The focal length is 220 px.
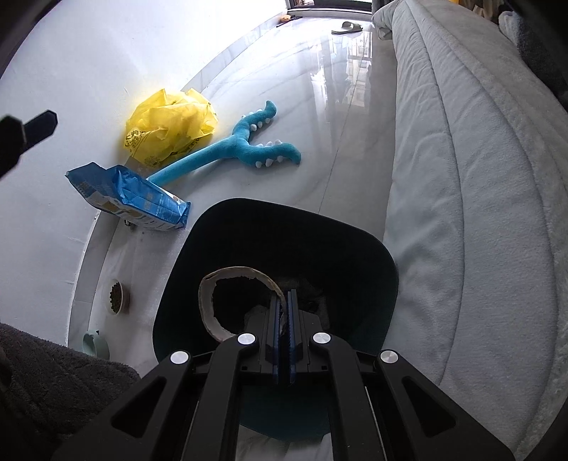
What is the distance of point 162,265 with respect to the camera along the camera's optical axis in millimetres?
550

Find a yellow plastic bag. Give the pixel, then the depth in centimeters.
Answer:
[170,128], 56.0 centimeters

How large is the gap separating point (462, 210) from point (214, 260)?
0.260 metres

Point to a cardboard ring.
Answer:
[209, 301]

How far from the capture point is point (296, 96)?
661 mm

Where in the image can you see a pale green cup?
[94,342]

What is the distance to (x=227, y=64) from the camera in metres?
0.872

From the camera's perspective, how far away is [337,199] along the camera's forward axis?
507 millimetres

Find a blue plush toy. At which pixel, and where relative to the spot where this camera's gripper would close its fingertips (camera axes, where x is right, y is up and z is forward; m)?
(231,149), offset (-0.149, 0.292, 0.442)

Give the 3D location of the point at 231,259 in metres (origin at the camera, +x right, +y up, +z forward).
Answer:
(-0.071, -0.028, 0.297)

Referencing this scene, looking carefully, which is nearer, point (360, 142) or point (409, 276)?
point (409, 276)

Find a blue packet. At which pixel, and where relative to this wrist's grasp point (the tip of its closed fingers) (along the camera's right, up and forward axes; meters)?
(131, 195), offset (-0.326, 0.131, 0.250)

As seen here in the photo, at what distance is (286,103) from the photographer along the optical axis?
657 mm

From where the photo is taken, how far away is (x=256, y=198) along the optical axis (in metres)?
0.551

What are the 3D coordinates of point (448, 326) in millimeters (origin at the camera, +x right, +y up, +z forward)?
(80, -42, 77)

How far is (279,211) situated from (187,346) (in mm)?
201

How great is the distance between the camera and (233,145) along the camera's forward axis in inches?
22.38

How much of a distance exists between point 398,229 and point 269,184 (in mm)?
414

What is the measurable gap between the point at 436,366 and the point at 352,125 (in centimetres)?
66.0

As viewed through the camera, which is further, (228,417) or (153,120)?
(153,120)

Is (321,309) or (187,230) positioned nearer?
(321,309)

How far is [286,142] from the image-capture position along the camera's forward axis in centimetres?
59.4
